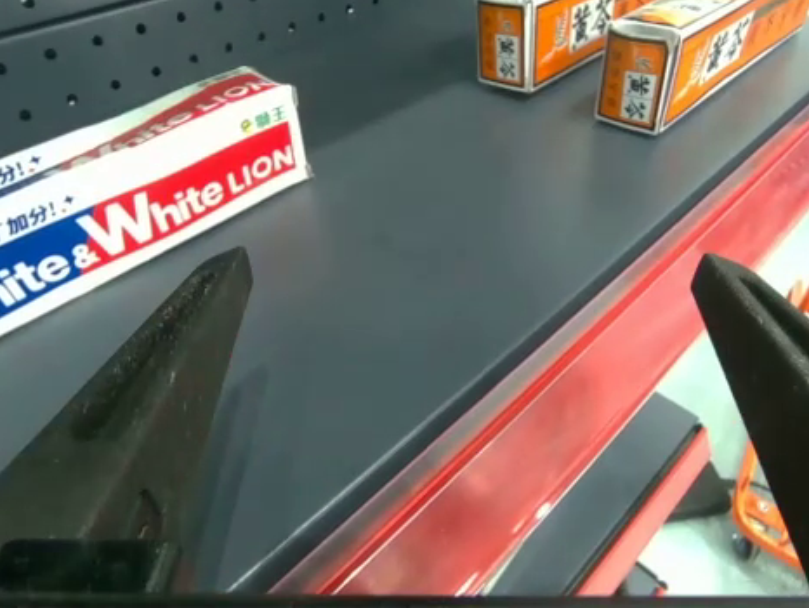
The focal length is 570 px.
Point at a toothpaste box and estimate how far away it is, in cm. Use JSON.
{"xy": [205, 185], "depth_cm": 23.6}
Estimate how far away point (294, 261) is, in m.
0.226
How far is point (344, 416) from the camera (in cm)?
17.3
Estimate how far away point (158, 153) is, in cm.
21.7
